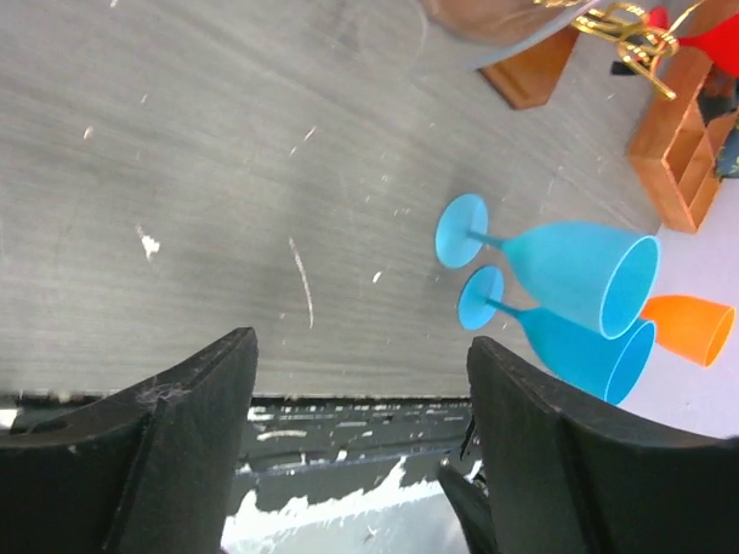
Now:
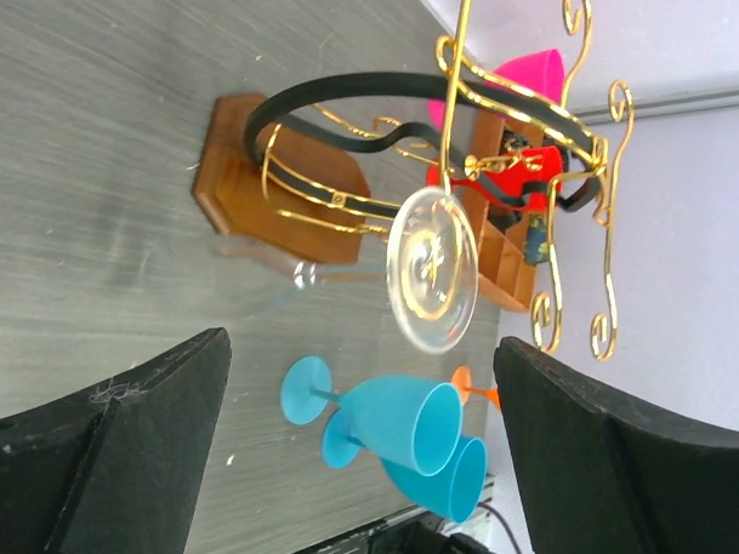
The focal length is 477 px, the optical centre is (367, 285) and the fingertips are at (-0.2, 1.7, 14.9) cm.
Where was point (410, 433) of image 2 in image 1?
[605, 285]
